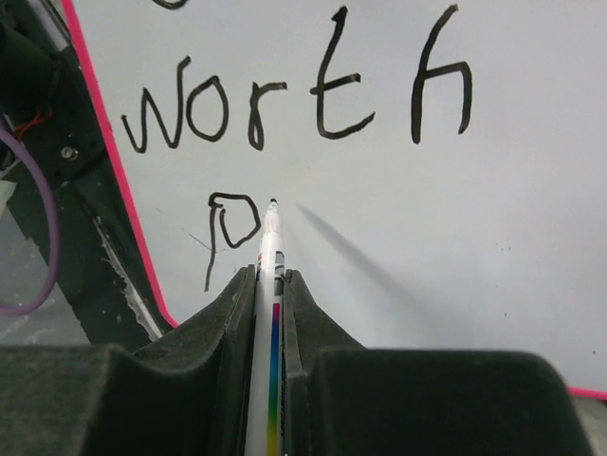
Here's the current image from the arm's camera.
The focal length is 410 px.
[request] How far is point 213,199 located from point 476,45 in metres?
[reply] approx. 0.141 meters
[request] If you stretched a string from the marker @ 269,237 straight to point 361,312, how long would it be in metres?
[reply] approx. 0.107 meters
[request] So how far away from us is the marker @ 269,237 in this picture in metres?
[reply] approx. 0.162 meters
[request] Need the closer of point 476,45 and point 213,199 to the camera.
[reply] point 476,45
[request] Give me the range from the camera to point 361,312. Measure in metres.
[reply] approx. 0.246 meters
